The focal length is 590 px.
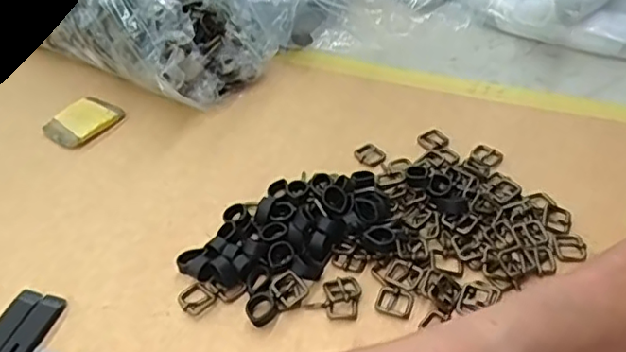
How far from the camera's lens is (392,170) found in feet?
1.52

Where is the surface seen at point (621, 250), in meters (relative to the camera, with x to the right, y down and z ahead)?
(0.164, 0.040, 0.316)

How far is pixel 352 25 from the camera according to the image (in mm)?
566

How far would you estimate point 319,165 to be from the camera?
47.4cm

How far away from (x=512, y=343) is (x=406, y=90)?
0.33 metres

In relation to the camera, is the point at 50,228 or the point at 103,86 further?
the point at 103,86

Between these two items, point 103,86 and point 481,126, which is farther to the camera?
point 103,86

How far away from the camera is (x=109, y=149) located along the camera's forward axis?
0.50 meters

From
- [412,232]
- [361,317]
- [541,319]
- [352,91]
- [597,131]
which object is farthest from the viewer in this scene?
[352,91]

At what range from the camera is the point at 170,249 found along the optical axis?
41.7 cm

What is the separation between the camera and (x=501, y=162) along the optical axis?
0.47 m

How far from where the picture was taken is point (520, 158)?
0.46m

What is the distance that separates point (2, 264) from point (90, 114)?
15.7cm

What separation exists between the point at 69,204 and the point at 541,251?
1.120ft

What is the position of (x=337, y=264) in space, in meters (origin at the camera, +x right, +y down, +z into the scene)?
(0.016, 0.060, 0.400)

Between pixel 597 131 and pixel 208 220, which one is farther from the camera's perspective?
pixel 597 131

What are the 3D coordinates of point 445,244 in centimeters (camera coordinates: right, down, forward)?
(9.0, 4.7, 40.3)

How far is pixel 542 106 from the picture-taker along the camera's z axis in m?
0.52

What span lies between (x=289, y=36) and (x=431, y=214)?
9.97 inches

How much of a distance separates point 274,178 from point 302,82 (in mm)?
139

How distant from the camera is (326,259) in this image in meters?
0.40

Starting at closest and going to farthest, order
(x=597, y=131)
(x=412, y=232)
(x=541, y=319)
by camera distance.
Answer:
(x=541, y=319) < (x=412, y=232) < (x=597, y=131)

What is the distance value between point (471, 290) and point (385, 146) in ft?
0.51
